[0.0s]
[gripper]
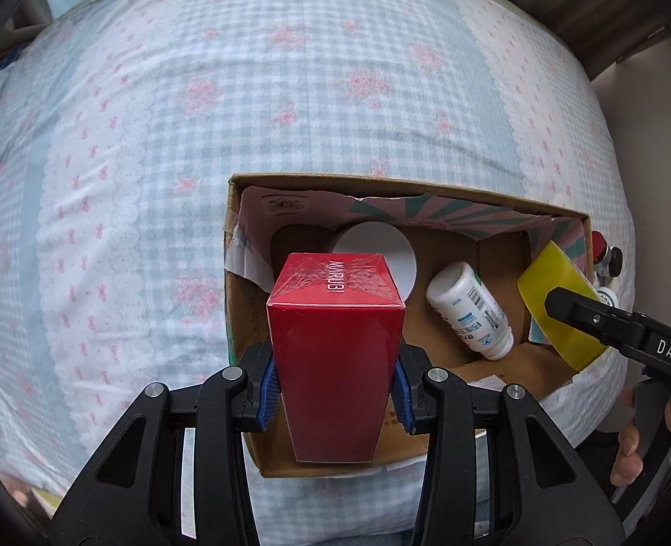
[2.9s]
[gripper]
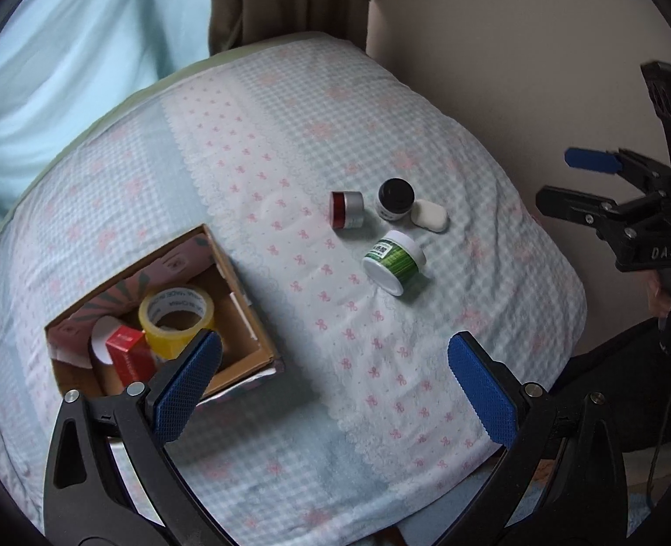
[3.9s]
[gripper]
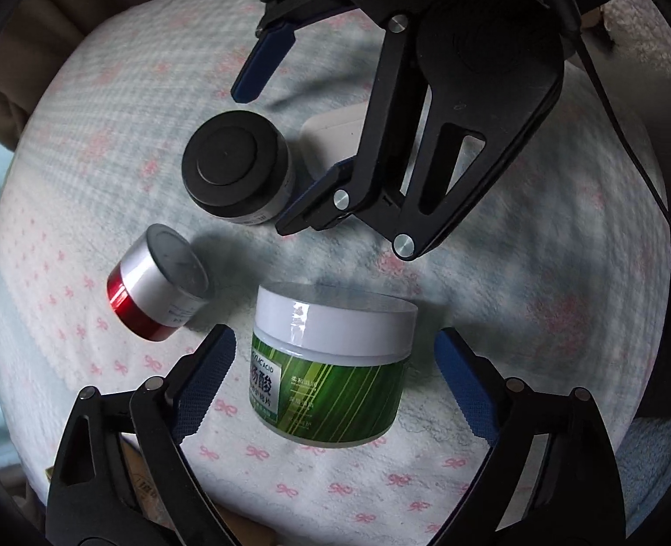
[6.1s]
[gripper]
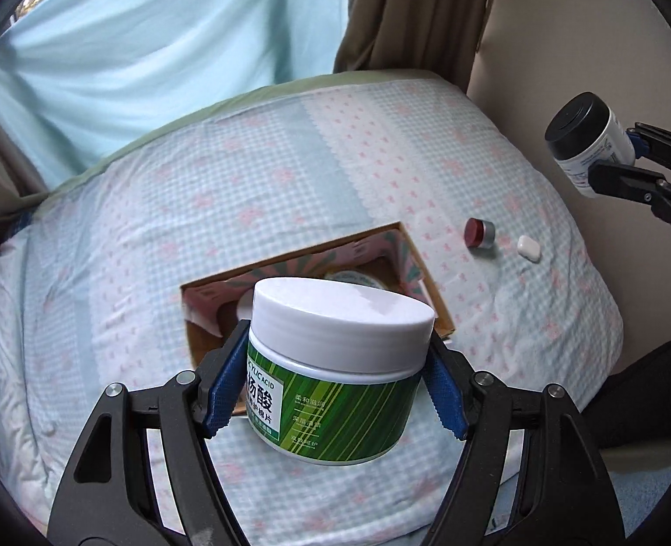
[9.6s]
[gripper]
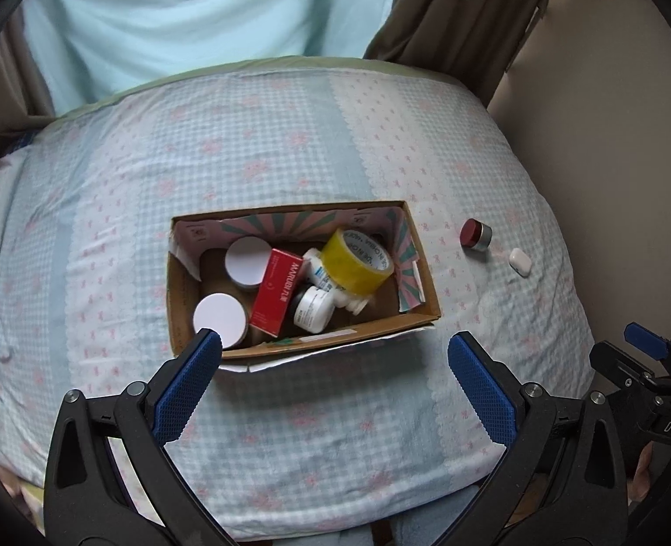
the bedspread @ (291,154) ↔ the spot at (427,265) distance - 12.1 inches
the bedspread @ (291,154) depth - 17.7 inches
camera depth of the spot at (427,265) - 12.9 inches
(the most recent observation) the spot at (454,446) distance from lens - 13.1 inches
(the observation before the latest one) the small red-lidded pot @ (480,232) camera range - 16.2 inches
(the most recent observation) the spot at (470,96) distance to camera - 25.2 inches
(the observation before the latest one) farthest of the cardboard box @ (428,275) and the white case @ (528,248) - the white case
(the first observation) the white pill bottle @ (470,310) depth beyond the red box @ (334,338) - 4.6 inches
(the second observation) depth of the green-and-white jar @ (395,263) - 12.3 inches
